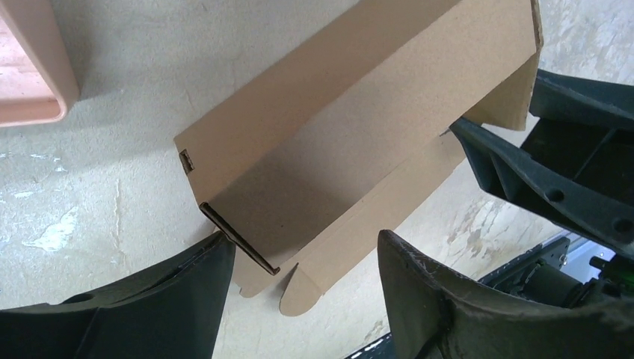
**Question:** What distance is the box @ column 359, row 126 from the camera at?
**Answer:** 13.3 cm.

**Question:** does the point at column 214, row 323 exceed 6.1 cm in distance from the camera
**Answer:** Yes.

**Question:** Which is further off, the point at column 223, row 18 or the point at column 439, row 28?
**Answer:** The point at column 223, row 18.

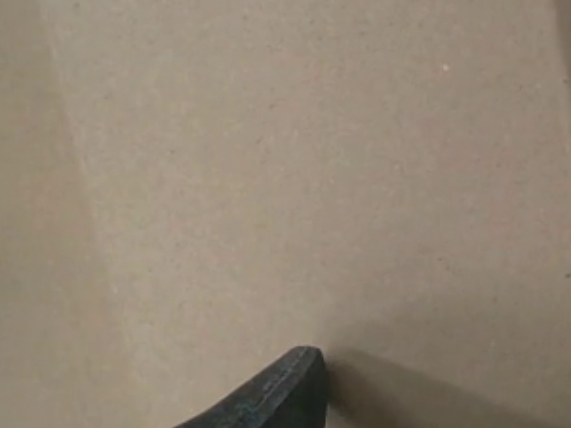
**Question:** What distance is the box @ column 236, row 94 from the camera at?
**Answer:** 15.8 cm.

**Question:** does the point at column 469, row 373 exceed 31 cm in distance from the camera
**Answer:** No.

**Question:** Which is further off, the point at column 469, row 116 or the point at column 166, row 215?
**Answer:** The point at column 166, row 215.

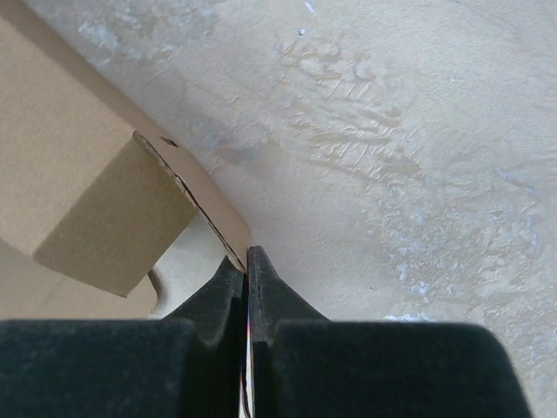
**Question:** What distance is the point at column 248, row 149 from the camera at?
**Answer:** 19.8 cm.

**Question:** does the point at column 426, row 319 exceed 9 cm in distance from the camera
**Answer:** Yes.

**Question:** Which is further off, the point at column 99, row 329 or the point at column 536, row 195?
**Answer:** The point at column 536, row 195.

